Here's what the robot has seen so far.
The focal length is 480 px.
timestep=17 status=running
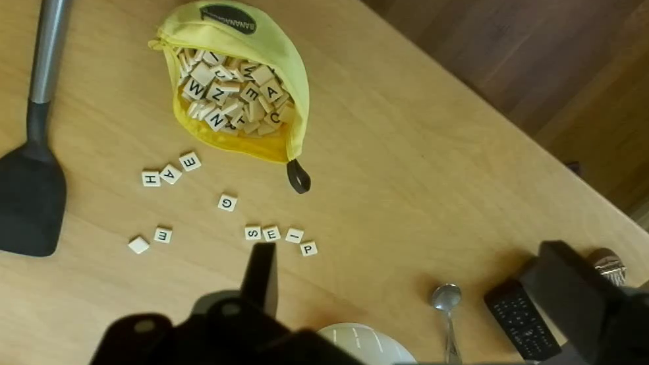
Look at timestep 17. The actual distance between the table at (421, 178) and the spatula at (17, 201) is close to 45.6 cm.
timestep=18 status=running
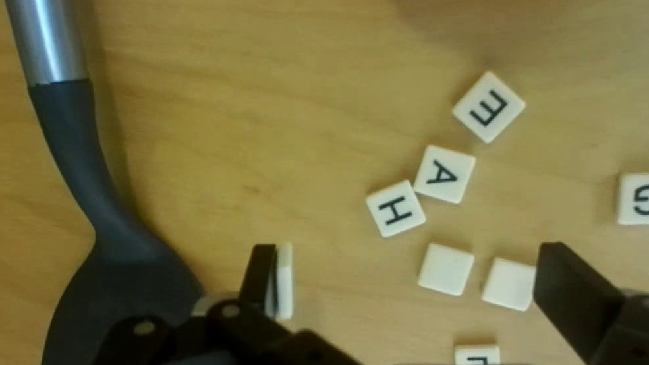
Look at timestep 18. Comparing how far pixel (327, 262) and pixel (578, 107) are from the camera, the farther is pixel (327, 262).
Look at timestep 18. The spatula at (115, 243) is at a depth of 20.9 cm.
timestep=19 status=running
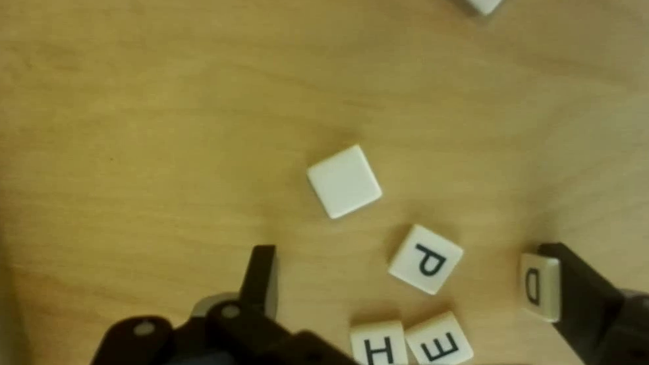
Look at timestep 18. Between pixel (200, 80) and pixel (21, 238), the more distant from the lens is pixel (21, 238).
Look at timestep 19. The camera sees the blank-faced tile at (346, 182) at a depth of 15.2 cm.
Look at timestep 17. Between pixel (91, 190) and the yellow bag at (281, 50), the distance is 28.4 cm.
